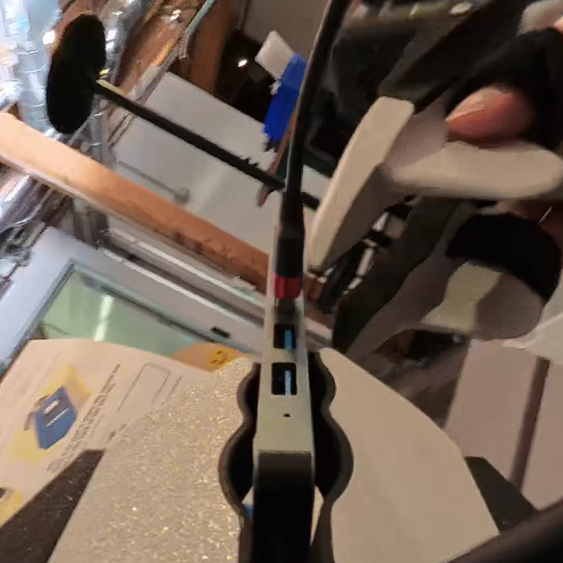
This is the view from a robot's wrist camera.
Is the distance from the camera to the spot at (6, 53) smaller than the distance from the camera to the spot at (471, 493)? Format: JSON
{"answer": false}
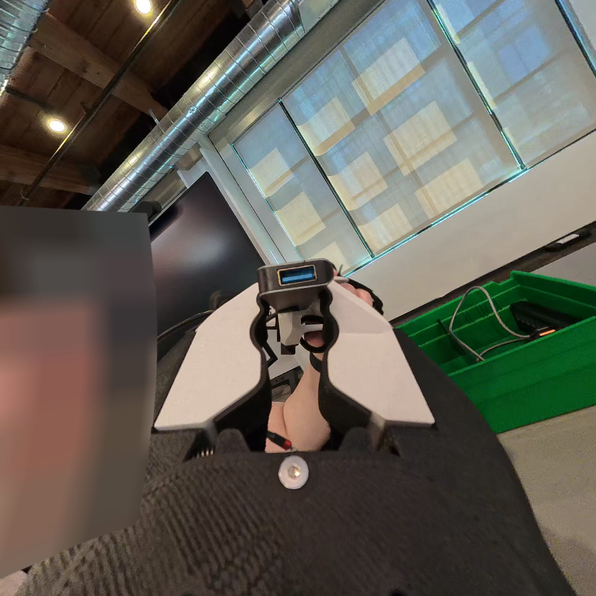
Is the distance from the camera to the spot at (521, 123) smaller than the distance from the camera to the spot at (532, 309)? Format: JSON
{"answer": false}
